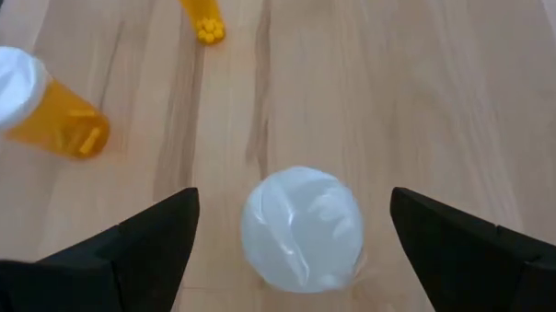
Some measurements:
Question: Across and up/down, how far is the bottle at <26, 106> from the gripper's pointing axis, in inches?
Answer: Left 4.9 in, then up 1.0 in.

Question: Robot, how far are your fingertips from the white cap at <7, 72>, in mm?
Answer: 151 mm.

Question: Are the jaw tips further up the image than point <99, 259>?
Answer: Yes.

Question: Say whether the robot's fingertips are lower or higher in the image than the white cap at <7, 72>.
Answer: Lower.

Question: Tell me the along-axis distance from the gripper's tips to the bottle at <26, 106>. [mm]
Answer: 42 mm.

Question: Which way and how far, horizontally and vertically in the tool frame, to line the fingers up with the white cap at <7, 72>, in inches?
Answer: Left 5.4 in, then up 1.5 in.

